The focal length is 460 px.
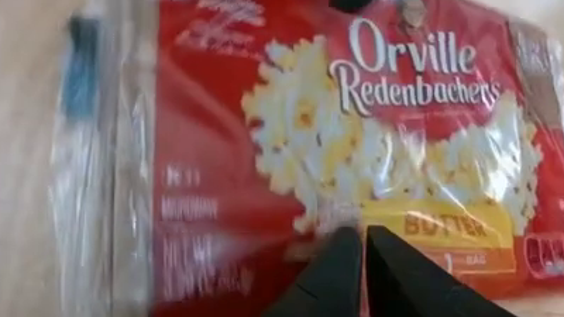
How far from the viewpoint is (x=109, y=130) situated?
0.10 m

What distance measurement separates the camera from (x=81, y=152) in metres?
0.09

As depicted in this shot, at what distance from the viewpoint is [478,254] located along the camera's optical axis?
0.12m

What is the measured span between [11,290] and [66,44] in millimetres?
50

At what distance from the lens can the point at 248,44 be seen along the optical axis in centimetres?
10.8

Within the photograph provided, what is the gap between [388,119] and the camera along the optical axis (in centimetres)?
12.1

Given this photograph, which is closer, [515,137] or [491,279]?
[491,279]

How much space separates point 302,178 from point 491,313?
0.174ft

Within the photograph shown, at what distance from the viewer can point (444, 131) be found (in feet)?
0.42

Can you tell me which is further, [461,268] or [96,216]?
[461,268]

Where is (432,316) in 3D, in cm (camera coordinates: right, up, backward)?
(2.1, -2.2, -6.2)

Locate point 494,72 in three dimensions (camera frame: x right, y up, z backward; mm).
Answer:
(71, 29, -148)

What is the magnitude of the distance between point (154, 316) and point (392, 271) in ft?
0.15

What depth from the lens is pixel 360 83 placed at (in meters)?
0.12

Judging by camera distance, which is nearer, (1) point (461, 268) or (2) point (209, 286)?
(2) point (209, 286)

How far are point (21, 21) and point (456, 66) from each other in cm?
11.5

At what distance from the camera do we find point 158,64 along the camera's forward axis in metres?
0.10

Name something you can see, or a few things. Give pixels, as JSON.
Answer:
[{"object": "yellow band", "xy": [437, 221]}]
